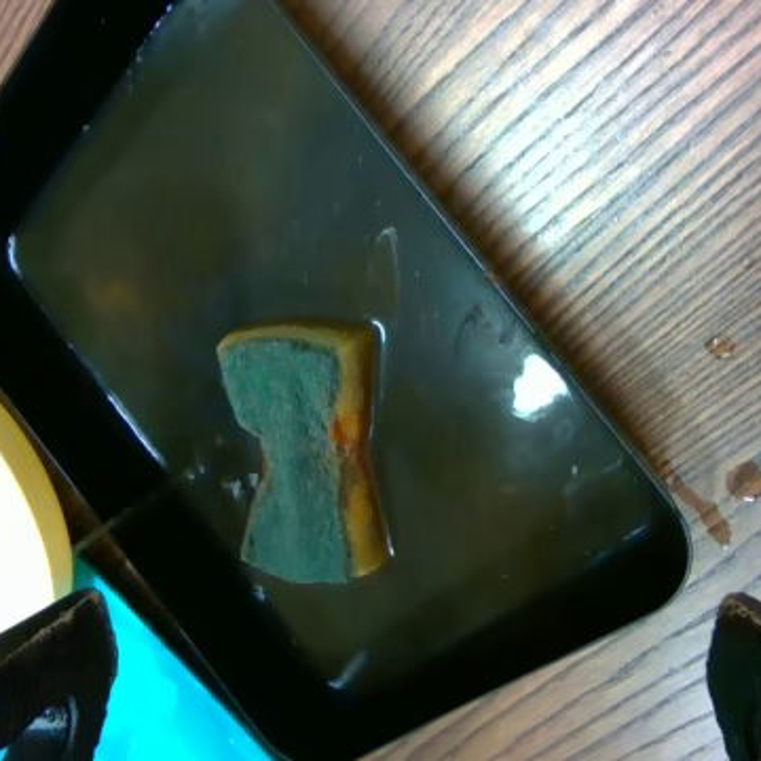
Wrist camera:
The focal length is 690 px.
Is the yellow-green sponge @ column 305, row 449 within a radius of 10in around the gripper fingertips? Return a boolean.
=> true
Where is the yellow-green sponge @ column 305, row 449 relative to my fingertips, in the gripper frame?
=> left: 1.5in, down: 2.1in, forward: 5.5in
